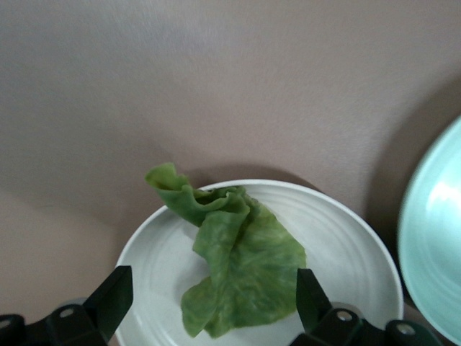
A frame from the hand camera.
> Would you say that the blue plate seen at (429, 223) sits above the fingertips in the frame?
yes
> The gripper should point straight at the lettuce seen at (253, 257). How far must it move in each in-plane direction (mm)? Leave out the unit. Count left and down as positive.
[-24, -6]
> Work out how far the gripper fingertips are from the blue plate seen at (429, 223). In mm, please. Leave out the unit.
146
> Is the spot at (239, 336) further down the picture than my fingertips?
yes
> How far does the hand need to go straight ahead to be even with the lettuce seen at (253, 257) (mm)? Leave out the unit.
23
